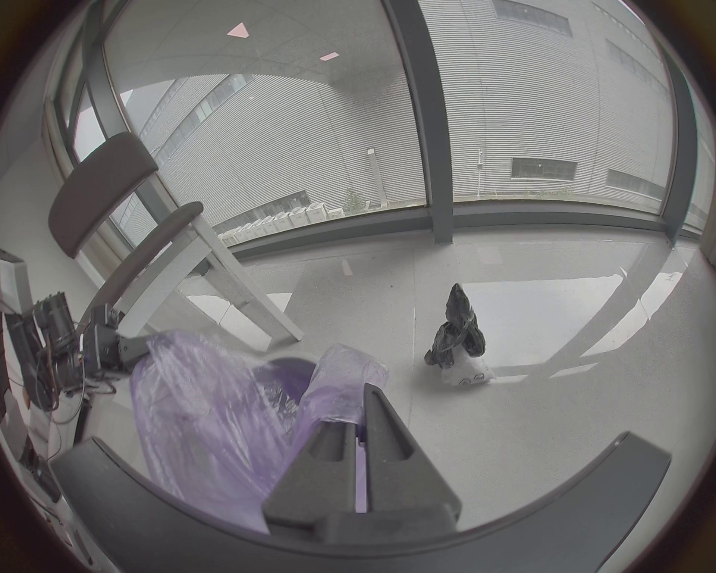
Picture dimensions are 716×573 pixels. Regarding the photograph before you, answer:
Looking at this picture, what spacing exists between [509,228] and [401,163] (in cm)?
43.4

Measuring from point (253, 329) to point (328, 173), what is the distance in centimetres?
62.2

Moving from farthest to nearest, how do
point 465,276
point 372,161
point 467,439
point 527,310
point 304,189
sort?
1. point 304,189
2. point 372,161
3. point 465,276
4. point 527,310
5. point 467,439

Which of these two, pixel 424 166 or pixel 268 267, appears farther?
pixel 268 267

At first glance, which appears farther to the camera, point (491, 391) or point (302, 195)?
point (302, 195)

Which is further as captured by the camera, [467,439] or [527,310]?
[527,310]

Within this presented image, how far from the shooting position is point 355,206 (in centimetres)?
74.1

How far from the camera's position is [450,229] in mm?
552

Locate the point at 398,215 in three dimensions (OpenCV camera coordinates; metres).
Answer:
(0.157, -0.262, 0.683)

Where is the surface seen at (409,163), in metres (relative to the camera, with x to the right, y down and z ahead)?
(0.178, -0.409, 0.569)

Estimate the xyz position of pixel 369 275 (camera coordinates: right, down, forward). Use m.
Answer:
(0.041, -0.034, 0.606)

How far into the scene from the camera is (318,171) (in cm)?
65.7

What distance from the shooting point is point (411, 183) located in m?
0.619

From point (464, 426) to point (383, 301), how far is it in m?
0.351

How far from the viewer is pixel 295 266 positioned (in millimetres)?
771

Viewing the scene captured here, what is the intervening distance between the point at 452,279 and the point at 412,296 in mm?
123

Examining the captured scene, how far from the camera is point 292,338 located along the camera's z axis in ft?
1.774

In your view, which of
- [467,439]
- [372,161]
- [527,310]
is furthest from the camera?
[372,161]

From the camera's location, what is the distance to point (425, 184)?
0.599m

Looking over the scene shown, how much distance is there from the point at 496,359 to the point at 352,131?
74.9 centimetres

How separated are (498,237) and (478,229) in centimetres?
7.2

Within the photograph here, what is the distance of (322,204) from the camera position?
0.759 metres
